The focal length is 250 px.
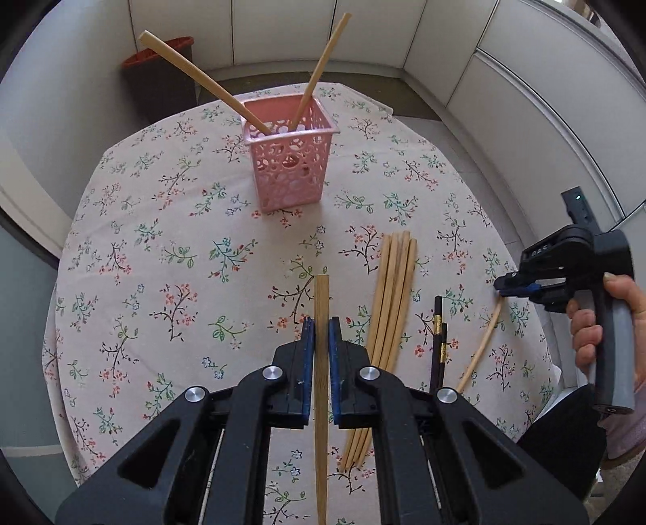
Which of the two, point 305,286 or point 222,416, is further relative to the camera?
point 305,286

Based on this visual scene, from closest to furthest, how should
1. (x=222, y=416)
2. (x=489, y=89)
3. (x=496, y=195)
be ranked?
(x=222, y=416)
(x=489, y=89)
(x=496, y=195)

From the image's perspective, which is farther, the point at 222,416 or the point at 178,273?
the point at 178,273

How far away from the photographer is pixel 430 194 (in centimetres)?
30.4

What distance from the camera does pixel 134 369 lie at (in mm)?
173

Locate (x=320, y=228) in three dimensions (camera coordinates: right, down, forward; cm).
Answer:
(-0.2, -3.7, 26.1)

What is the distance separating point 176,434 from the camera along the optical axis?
0.157 feet

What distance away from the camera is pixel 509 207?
2.221 ft

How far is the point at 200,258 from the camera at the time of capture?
0.230 meters

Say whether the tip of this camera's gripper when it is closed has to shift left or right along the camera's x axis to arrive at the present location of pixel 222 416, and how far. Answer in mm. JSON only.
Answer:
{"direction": "left", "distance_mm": 30}

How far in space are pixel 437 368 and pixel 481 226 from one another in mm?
207

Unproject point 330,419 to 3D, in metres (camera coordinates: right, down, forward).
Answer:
(0.007, 0.135, 0.186)

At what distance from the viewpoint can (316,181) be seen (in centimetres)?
23.9

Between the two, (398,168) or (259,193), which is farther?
(398,168)

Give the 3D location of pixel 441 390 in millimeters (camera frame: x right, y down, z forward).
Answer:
(37, 39, 63)

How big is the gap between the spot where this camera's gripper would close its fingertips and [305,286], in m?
0.105

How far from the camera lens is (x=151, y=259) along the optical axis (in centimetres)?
22.1

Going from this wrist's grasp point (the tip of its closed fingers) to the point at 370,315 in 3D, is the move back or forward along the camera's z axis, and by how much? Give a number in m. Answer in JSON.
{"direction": "forward", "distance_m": 0.099}

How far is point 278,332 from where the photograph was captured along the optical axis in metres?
0.212

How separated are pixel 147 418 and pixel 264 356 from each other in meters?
0.140

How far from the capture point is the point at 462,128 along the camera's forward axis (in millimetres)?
767

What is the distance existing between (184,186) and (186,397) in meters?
0.277

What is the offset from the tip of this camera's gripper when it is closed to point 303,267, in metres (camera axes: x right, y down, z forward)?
(-0.019, -0.032, 0.110)

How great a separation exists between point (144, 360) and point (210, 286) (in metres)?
0.103

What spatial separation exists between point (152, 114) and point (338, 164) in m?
0.806

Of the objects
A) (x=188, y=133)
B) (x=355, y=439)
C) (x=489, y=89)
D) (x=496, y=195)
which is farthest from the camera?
(x=496, y=195)

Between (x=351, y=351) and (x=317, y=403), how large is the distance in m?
0.044
